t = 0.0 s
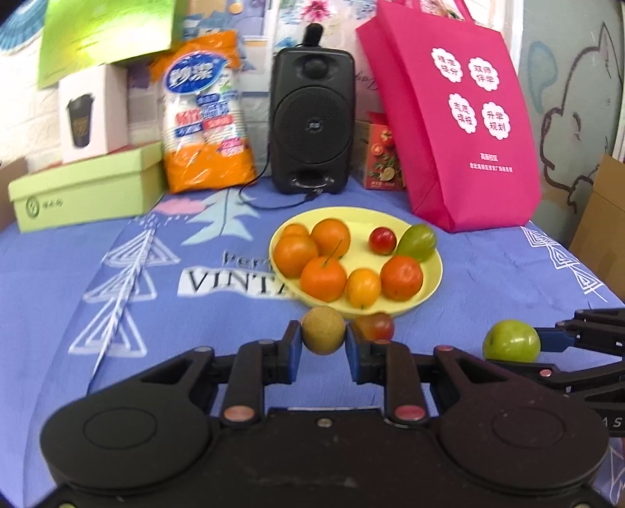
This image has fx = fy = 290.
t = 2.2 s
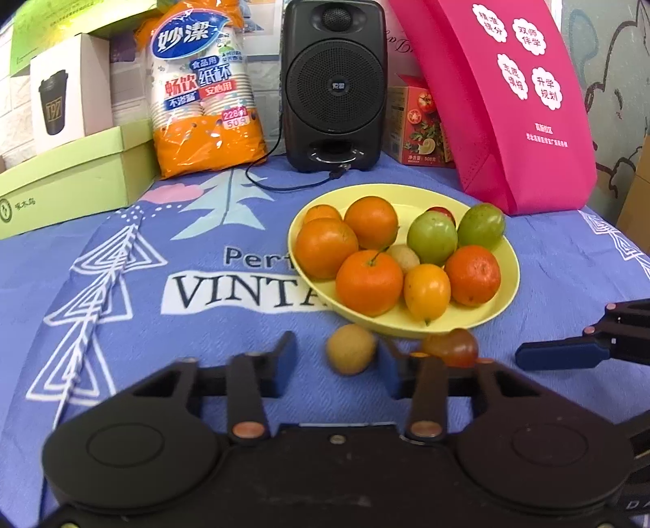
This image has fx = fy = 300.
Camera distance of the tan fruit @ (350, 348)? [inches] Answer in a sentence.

It's roughly 5.7 inches from the lens.

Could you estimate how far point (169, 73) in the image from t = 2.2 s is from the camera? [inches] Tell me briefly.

Looks like 10.8 inches.

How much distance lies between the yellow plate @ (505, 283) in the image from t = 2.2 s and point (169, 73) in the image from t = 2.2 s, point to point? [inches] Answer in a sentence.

It comes to 16.7 inches.

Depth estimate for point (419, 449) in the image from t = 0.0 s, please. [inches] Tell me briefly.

1.9 inches or so.

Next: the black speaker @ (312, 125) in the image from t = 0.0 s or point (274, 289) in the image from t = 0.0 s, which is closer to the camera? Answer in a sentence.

Point (274, 289) in the image from t = 0.0 s sits closer.

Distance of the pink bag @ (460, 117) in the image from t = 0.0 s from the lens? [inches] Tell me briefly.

15.3 inches, roughly.

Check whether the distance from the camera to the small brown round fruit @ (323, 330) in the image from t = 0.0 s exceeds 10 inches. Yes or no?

No.

